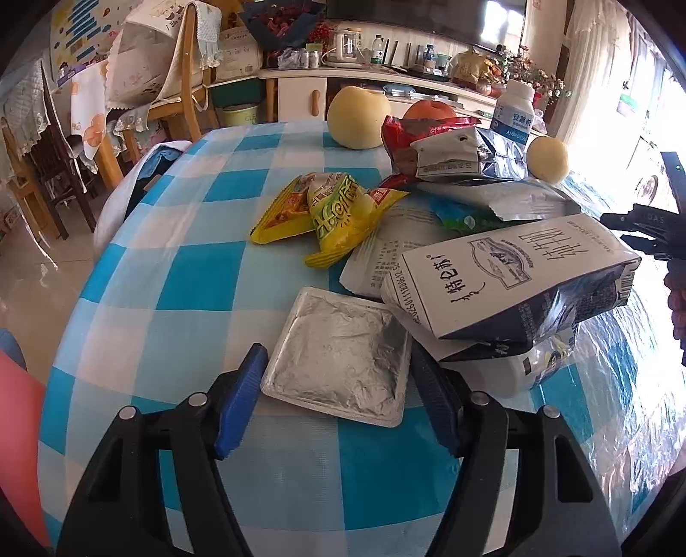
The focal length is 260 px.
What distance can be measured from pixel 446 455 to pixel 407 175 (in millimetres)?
202

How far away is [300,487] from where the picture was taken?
3.34 inches

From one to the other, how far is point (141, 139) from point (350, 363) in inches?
63.92

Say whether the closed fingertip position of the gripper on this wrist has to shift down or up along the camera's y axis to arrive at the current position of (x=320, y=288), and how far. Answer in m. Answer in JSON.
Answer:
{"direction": "up", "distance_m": 0.030}

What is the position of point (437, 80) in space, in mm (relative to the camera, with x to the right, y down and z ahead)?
(533, -1083, 1049)

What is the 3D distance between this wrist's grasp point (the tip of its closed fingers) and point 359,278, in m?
0.04

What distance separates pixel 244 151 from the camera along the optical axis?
10.91 inches

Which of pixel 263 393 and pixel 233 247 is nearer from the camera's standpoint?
pixel 263 393

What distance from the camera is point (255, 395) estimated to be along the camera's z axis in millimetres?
98

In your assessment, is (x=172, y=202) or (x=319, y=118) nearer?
(x=172, y=202)

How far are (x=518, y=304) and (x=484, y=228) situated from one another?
0.209 ft

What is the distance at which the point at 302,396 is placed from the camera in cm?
10.8

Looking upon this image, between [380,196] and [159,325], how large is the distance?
0.16 metres

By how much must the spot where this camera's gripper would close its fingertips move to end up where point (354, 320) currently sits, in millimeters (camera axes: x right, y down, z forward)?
(8, -14, 1)

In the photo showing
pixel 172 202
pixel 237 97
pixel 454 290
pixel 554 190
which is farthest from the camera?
pixel 237 97

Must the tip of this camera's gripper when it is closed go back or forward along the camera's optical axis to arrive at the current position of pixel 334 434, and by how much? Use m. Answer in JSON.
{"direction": "back", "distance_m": 0.028}

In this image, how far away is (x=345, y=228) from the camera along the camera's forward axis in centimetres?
15.7

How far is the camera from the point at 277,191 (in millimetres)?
218

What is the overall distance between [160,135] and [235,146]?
61.58 inches

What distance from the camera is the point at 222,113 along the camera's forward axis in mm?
1170

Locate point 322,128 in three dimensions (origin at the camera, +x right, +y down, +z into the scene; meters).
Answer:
(-0.024, -0.214, 0.330)

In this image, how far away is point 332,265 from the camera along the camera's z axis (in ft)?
0.52

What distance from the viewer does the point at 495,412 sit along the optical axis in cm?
6.2

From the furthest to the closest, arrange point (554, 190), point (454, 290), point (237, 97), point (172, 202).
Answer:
point (237, 97) → point (172, 202) → point (554, 190) → point (454, 290)

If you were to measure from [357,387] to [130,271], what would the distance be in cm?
17.8

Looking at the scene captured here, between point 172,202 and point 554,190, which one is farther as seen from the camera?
point 172,202

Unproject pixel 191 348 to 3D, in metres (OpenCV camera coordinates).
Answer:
(-0.079, 0.037, 0.122)
